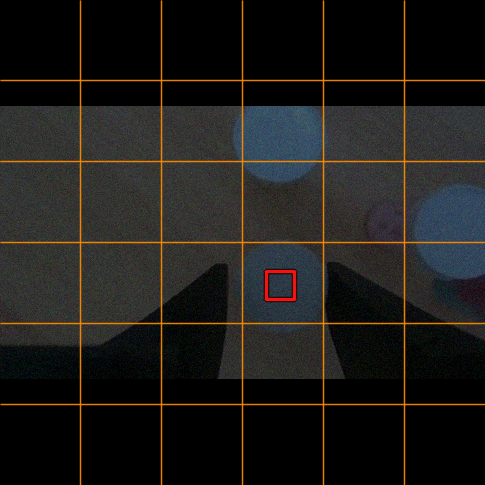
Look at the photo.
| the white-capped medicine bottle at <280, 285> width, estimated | 2.5 cm |
